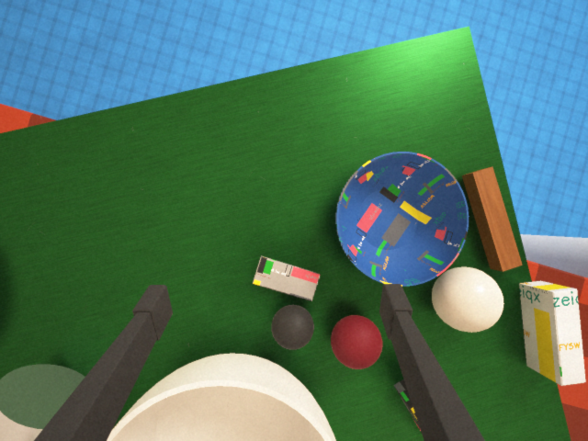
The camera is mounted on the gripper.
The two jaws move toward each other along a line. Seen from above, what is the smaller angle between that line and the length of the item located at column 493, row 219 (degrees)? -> 73
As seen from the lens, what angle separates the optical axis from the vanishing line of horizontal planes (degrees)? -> 87
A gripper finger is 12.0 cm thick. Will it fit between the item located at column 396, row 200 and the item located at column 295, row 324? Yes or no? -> No.
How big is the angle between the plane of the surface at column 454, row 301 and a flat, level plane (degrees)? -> 50
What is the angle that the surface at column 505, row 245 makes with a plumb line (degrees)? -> 90
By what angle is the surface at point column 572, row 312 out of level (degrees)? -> 0
